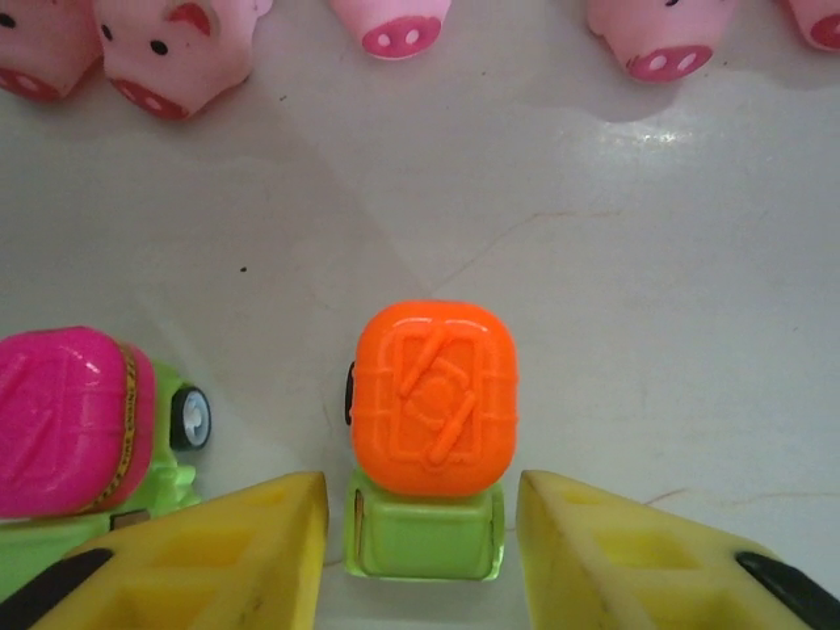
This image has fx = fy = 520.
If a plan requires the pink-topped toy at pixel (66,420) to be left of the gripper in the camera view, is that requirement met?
yes
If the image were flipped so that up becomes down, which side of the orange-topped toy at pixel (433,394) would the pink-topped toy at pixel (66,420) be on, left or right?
left
